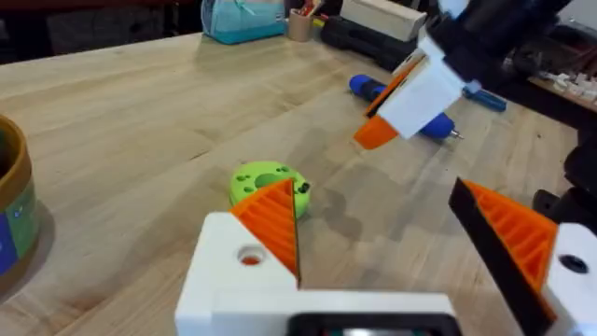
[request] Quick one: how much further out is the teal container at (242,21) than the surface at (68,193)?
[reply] Around 41.3 cm, I think.
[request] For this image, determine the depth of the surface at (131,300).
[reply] The camera is 26.6 cm from the surface at (131,300).
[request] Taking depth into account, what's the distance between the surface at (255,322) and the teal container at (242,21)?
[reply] It's about 76.2 cm.
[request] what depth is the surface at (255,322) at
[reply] Roughly 8.4 cm from the viewpoint.
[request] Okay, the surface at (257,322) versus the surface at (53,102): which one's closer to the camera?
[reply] The surface at (257,322) is closest.
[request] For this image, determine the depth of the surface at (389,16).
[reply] Somewhere near 80.8 cm.
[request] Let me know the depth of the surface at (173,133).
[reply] 44.1 cm or so.
